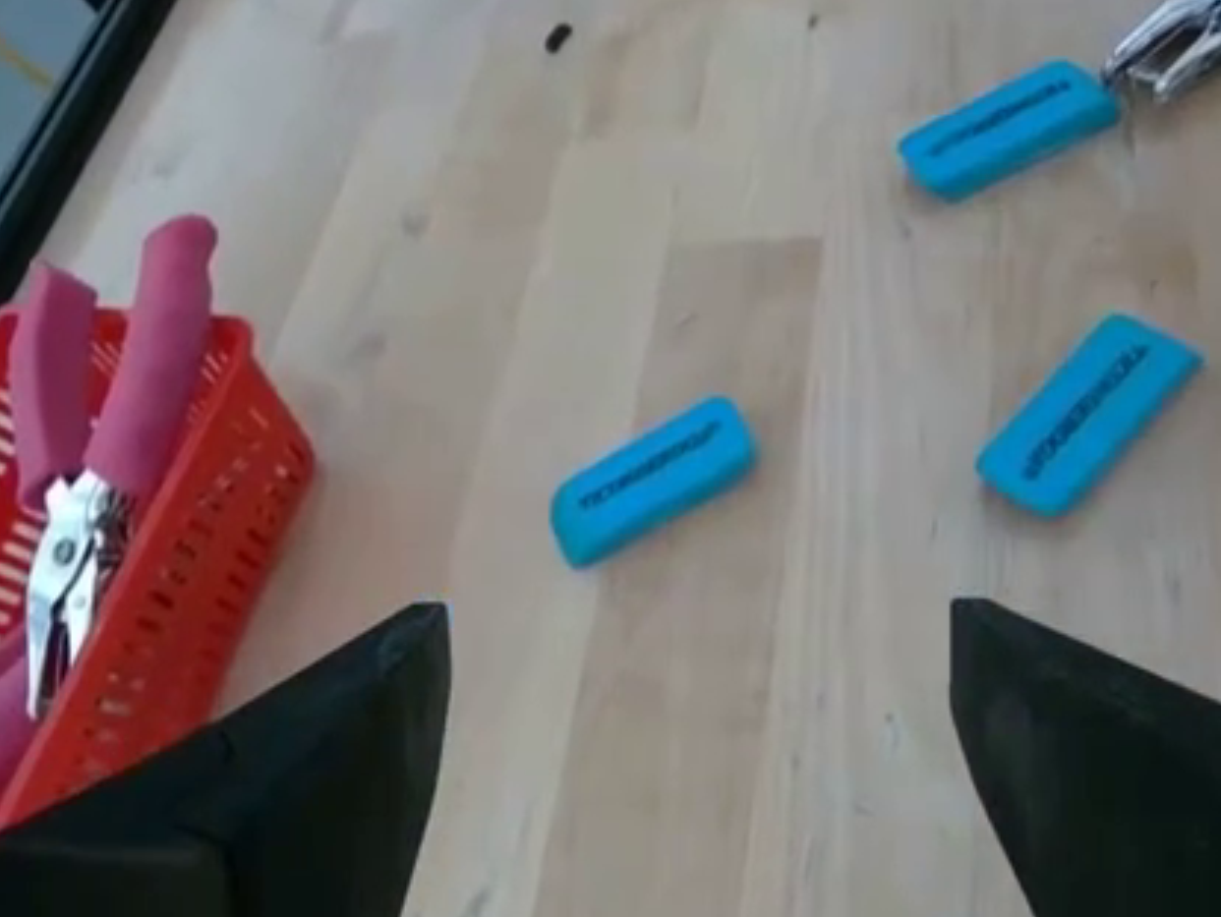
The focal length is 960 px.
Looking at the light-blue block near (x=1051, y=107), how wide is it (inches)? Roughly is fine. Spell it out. One inch.
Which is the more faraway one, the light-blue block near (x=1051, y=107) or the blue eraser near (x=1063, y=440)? The light-blue block.
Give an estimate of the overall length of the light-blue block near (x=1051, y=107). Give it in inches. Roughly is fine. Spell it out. Two inches.
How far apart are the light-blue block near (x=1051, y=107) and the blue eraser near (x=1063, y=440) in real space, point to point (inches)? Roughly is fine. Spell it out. Four inches.
